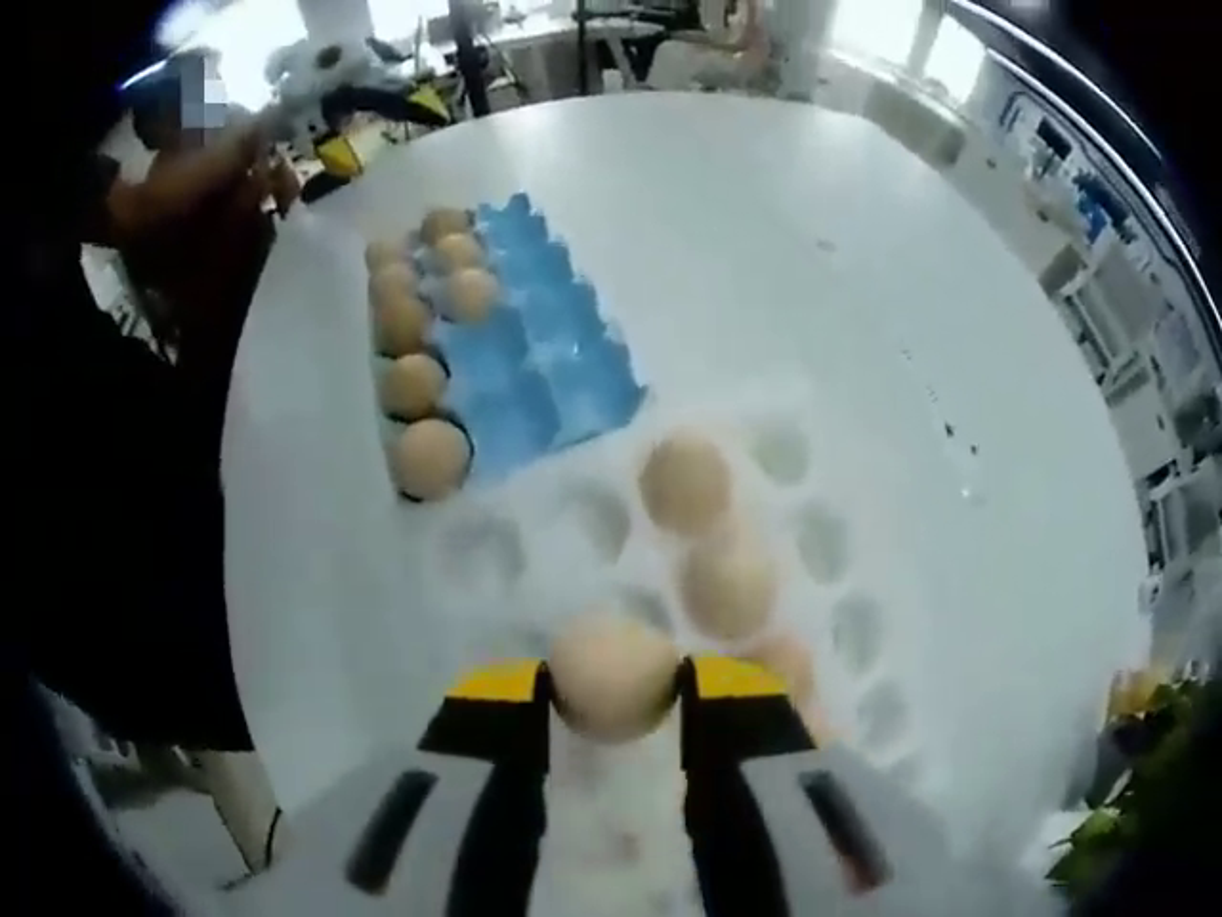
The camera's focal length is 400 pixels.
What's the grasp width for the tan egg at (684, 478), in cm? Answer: 4.1
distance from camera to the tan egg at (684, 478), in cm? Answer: 16.9
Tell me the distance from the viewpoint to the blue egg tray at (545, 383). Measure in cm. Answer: 20.1
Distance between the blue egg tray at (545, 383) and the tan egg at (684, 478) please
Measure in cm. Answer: 8.7
